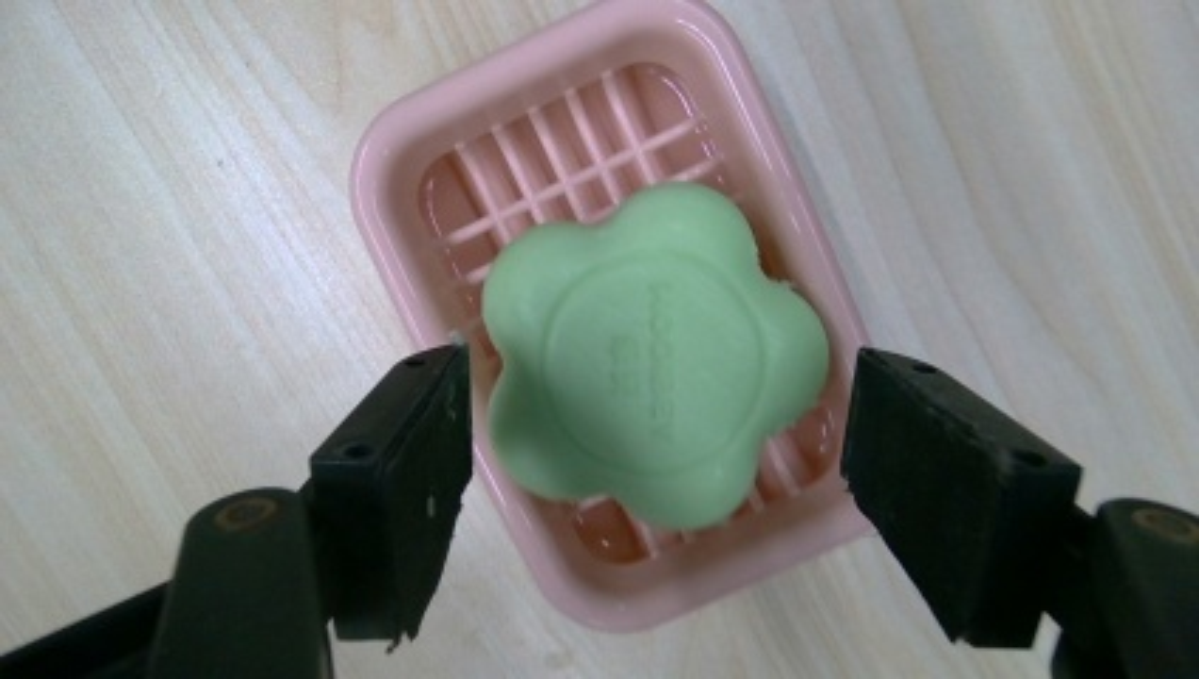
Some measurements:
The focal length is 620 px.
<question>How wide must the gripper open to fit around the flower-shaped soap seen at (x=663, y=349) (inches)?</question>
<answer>Approximately 2.3 in</answer>
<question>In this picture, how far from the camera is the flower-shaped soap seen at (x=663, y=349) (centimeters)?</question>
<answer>Approximately 10.6 cm</answer>
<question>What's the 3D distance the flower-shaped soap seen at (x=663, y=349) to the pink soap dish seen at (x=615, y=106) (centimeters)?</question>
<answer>Approximately 6.2 cm</answer>
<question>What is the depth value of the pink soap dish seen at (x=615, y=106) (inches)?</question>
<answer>Approximately 5.4 in</answer>
